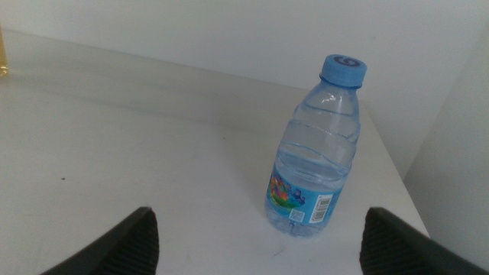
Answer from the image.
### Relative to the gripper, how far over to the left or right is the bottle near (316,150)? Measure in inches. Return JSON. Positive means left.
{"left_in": -1.9}

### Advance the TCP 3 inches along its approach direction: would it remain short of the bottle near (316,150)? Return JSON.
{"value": true}

